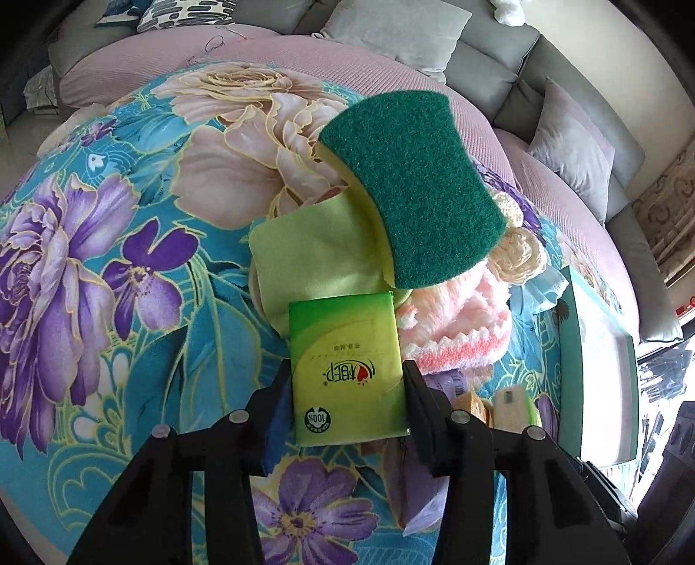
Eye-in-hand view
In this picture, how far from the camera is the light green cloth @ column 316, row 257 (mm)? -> Approx. 132 millimetres.
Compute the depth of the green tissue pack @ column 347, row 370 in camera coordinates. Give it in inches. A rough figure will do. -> Approx. 4 inches.
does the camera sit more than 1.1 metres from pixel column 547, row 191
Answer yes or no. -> No.
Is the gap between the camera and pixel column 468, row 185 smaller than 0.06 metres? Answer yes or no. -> No.
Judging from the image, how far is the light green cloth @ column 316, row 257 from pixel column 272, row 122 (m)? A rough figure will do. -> Approx. 0.16 metres.
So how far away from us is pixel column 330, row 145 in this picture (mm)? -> Approx. 102 millimetres.
